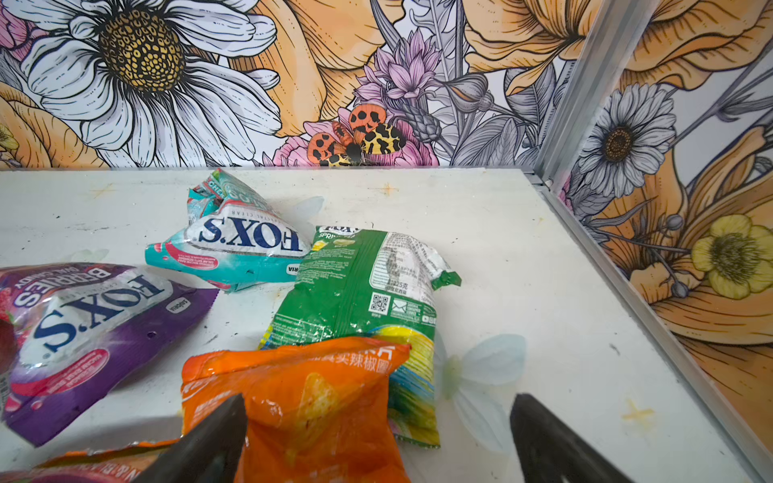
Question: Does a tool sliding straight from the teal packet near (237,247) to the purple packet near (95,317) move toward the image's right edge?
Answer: No

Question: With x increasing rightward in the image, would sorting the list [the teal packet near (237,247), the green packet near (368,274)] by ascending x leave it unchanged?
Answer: Yes

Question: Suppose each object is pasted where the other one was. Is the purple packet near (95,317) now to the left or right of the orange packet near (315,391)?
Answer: Right

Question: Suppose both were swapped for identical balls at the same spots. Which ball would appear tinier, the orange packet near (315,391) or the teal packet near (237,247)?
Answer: The teal packet

